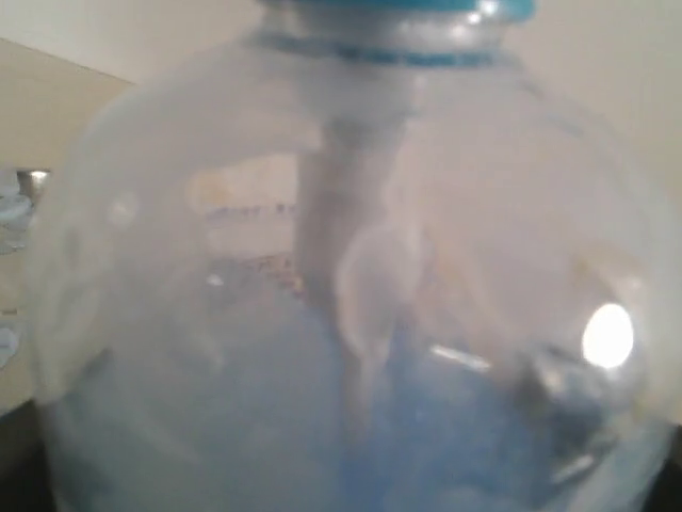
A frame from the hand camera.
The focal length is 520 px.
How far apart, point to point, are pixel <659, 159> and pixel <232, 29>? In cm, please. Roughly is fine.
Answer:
Roughly 38 cm.
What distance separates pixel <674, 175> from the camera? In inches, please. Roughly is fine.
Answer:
Roughly 17 in.
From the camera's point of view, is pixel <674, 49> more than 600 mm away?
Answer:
No.
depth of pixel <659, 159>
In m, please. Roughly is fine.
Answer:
Roughly 0.43 m.
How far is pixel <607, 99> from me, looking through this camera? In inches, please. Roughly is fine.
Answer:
Roughly 16 in.
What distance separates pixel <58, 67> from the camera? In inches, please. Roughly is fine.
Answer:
Roughly 20 in.
